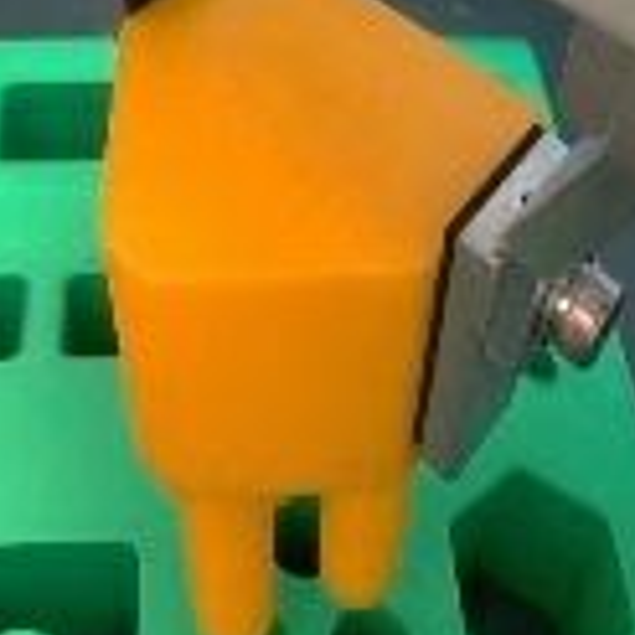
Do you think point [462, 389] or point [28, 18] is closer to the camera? Point [462, 389]
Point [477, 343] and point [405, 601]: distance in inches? 4.5 in
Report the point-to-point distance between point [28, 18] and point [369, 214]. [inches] 13.8 in
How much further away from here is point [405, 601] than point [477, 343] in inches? 4.0 in
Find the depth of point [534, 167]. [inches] 4.8 in
